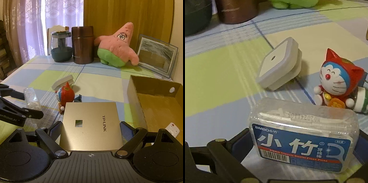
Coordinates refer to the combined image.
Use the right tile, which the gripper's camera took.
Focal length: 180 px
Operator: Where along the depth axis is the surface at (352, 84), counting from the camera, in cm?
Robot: 17.9
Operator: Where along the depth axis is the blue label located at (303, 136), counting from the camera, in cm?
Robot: 12.2
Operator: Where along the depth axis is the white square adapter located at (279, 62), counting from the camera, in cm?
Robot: 21.5
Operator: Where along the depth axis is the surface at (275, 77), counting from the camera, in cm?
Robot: 22.4
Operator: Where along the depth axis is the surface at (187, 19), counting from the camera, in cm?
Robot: 34.8
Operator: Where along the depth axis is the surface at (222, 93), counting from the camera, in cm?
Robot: 24.9
